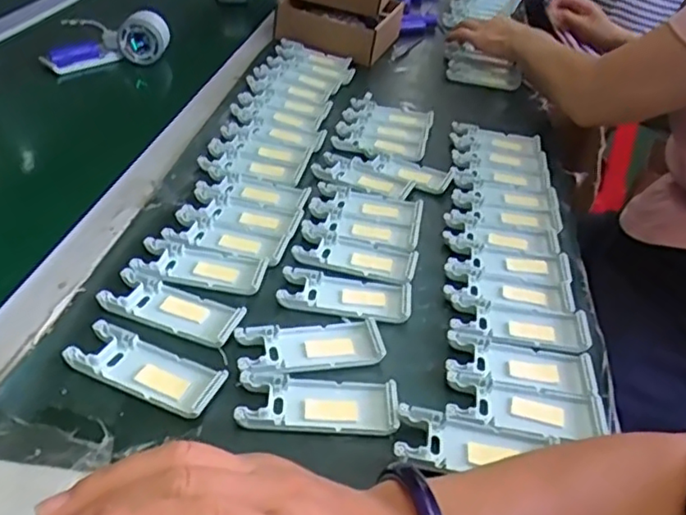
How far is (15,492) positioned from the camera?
1.095ft

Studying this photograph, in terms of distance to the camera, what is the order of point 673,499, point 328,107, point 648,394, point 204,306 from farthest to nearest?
point 328,107, point 648,394, point 204,306, point 673,499

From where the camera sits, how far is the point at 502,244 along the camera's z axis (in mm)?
568

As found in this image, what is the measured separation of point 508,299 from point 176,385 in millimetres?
271

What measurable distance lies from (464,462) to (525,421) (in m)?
0.057

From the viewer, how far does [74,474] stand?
0.350 metres

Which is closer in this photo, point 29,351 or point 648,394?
point 29,351

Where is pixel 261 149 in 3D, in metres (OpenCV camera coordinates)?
(-0.089, -0.117, 0.664)

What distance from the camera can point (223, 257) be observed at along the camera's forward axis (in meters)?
0.516

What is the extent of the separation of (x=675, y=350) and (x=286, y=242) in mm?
426

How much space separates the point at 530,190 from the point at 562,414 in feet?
0.974

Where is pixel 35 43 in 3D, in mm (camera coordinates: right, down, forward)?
(-741, -517, 1476)

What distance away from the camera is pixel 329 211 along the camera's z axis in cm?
57.9

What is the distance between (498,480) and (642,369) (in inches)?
16.74

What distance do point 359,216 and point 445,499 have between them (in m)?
0.344

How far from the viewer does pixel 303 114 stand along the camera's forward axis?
73.9cm

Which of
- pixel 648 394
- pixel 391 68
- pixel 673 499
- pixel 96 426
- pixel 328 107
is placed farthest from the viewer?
pixel 391 68

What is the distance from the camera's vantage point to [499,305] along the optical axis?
49.8cm

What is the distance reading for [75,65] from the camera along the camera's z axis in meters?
0.793

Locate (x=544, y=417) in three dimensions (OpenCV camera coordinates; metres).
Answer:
(0.137, 0.109, 0.416)

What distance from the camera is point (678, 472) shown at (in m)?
0.323

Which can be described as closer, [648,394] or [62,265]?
[62,265]

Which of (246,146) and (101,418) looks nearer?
(101,418)
